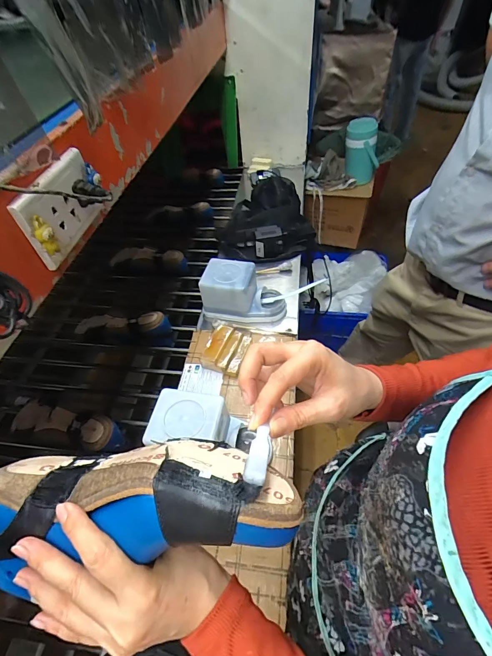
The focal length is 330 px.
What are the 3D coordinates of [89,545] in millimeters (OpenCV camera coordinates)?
(-97, 134, 202)

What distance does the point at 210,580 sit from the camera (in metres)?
0.241

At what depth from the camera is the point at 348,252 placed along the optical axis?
164.2cm

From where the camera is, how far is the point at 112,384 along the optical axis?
1.055 metres

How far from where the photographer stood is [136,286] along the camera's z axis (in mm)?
1024

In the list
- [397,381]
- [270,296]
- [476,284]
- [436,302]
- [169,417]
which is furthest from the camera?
[270,296]

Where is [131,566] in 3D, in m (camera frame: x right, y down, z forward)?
(-0.073, 0.152, 0.209)

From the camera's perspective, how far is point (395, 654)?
179mm

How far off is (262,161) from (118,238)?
62.1cm

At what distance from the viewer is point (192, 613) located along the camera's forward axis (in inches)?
8.91

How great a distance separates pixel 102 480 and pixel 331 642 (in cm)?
25.9

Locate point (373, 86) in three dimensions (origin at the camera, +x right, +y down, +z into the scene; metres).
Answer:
(0.826, -1.562, 2.116)

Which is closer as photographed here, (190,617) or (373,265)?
(190,617)

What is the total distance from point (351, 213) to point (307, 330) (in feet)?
1.819

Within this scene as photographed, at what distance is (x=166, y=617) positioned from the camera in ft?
0.702

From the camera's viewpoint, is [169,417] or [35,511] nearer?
[35,511]

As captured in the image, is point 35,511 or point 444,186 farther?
point 444,186

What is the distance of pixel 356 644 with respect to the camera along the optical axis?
238 mm

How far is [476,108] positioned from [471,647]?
67.4cm

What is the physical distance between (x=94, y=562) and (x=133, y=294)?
913 millimetres

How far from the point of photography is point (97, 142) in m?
0.390

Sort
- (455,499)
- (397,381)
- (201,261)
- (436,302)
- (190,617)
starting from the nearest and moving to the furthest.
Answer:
1. (455,499)
2. (190,617)
3. (397,381)
4. (436,302)
5. (201,261)

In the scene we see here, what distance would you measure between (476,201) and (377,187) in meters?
1.842
